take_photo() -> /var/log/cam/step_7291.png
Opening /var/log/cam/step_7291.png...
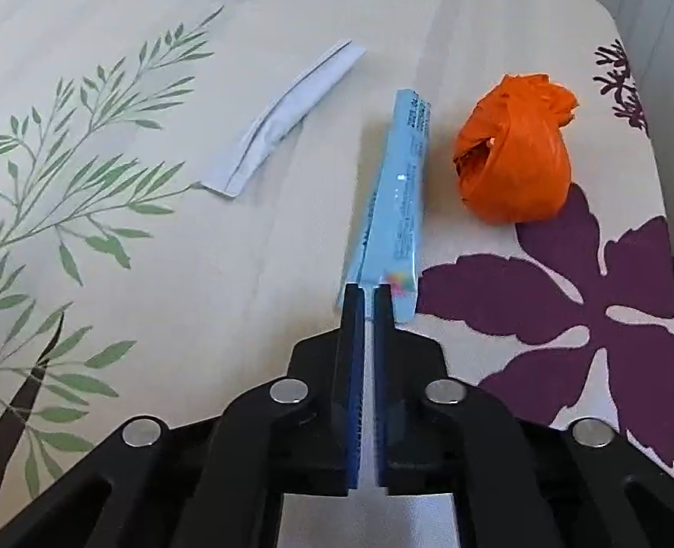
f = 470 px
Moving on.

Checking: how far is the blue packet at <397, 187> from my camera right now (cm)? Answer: Depth: 15.2 cm.
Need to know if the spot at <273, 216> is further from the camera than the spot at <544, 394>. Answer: Yes.
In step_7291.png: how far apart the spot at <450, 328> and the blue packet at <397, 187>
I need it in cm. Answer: About 4.9 cm apart.
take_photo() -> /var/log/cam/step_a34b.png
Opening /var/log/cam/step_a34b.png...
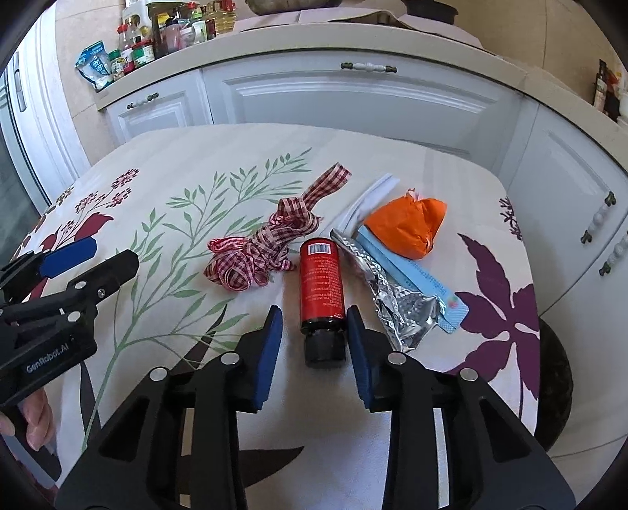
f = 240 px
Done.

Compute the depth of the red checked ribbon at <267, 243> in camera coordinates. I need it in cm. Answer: 13.6 cm from the camera.
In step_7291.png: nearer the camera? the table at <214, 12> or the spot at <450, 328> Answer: The nearer one is the spot at <450, 328>.
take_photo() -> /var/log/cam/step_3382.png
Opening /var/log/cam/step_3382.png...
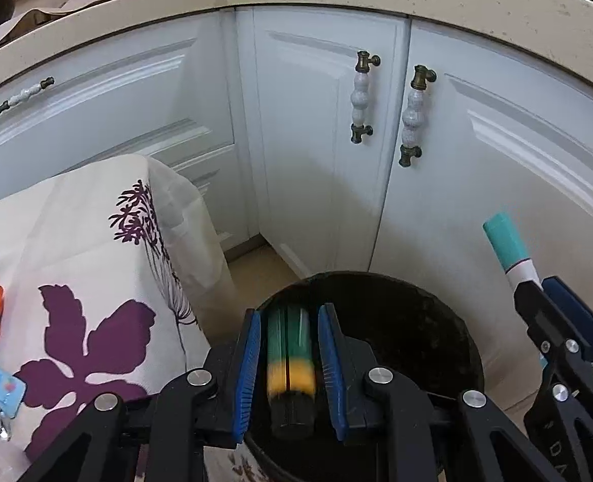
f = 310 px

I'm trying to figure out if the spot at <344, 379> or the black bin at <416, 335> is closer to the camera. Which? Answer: That's the spot at <344, 379>.
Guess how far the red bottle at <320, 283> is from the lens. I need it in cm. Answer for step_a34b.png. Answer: About 12.3 cm from the camera.
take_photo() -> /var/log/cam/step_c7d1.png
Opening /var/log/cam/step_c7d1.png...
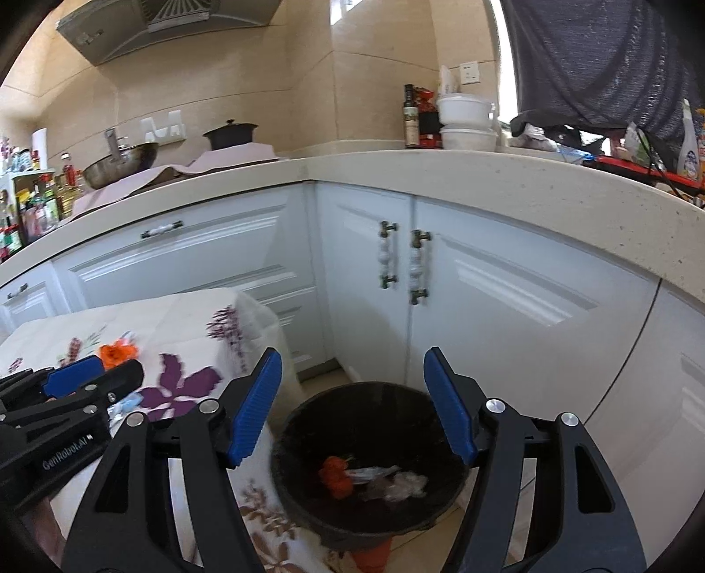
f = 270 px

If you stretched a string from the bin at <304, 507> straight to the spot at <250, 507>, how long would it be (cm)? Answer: Looks like 11.5 cm.
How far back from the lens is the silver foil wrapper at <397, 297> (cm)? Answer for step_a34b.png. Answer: Roughly 11.9 cm.
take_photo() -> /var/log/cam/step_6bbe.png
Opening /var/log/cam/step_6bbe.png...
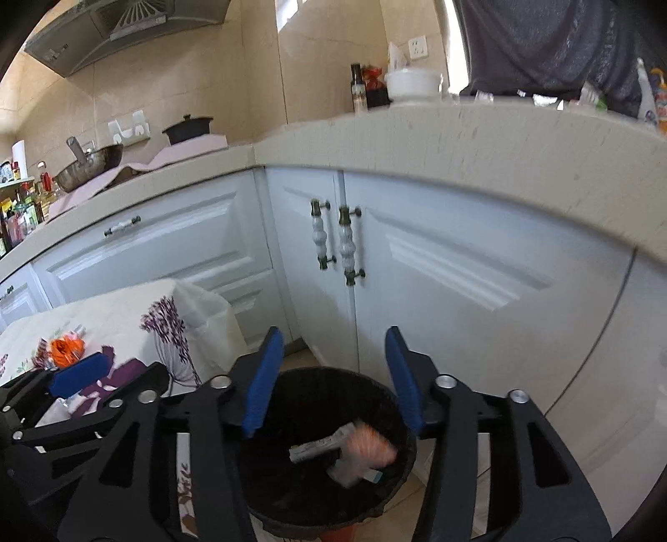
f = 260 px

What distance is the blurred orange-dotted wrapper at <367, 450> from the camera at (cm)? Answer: Its depth is about 34.2 cm.
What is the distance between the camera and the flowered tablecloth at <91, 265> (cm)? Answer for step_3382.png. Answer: Estimated at 16.8 cm.
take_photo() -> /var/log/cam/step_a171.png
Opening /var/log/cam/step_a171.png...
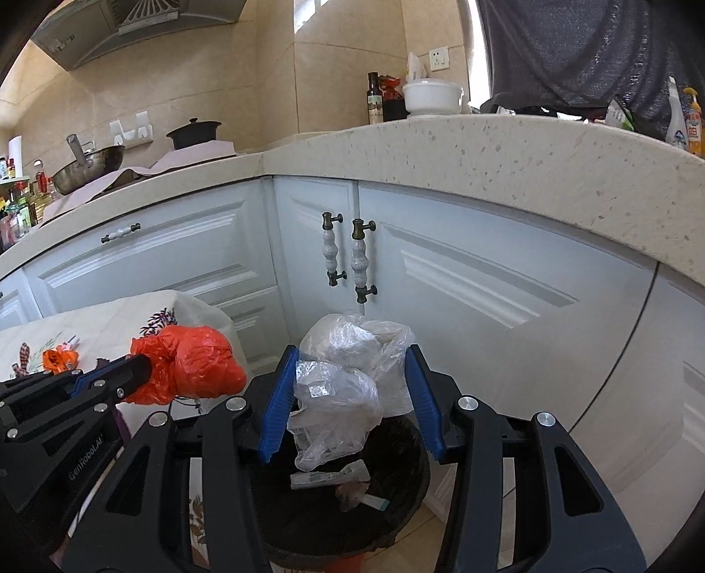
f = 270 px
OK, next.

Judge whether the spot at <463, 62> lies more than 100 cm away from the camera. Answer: No.
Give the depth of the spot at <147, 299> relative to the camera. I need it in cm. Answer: 32.3 cm or so.
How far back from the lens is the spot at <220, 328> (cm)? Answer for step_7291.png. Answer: The camera is 14.9 cm from the spot at <220, 328>.
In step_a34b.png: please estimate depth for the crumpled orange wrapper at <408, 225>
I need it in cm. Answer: The depth is 13.1 cm.
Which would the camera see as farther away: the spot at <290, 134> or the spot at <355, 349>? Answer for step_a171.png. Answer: The spot at <290, 134> is further away.
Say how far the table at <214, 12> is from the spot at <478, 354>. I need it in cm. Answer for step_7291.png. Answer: That's roughly 25.1 cm.
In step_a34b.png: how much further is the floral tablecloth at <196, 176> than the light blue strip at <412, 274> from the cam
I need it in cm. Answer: The gap is 11.2 cm.
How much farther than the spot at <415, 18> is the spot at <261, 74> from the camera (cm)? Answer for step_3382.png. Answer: 28.4 cm behind.
